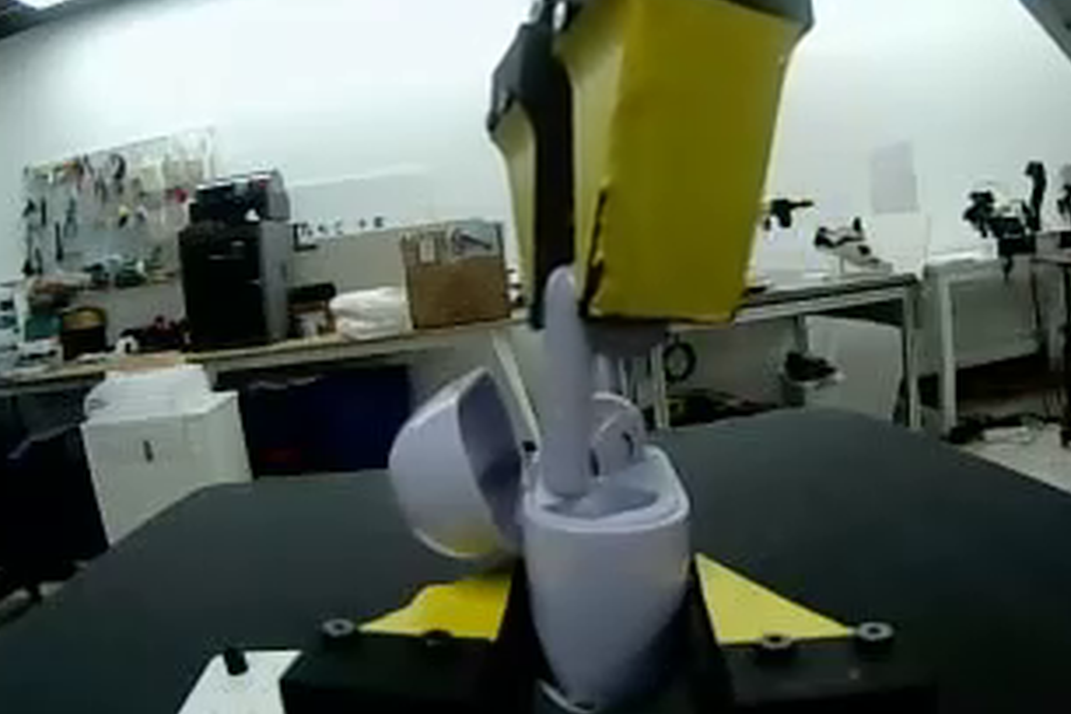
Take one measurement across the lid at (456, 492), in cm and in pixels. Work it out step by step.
Real span ≈ 2.7 cm
Edge pixels: (456, 379), (456, 558)
Span in pixels = 558 − 379 = 179 px
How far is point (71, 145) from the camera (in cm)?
284.7
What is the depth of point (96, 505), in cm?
189.7
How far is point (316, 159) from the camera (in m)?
2.974
